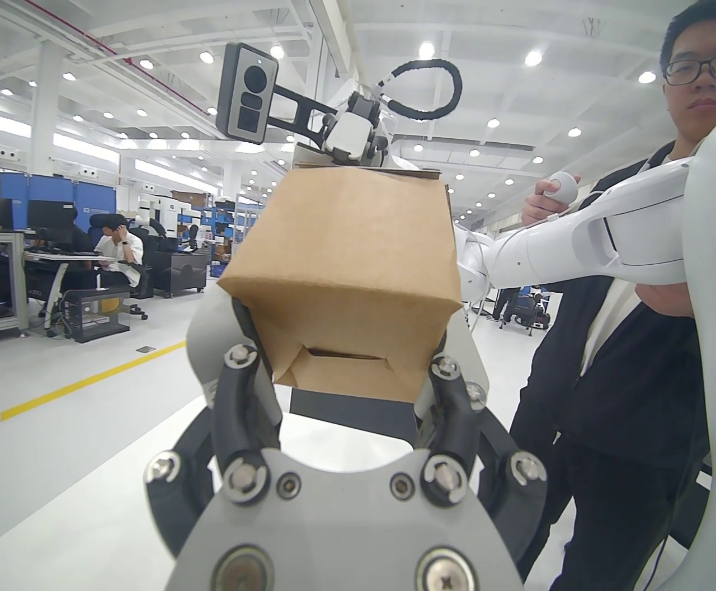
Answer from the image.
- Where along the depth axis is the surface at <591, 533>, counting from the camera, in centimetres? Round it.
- 49 cm
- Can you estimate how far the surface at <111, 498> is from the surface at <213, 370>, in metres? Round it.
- 0.58 m
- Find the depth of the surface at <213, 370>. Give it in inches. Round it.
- 3 in
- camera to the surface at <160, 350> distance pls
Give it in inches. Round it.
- 94 in
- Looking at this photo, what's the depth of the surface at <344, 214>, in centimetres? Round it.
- 11 cm
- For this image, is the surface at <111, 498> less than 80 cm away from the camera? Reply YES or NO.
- YES
